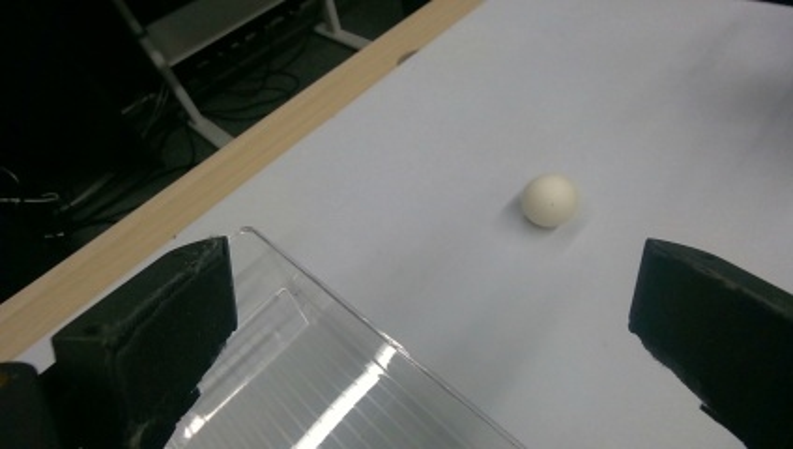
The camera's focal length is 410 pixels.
Would you mind estimating how wide the white ping-pong ball is?
a. 1.5 inches b. 2.4 inches
-> a
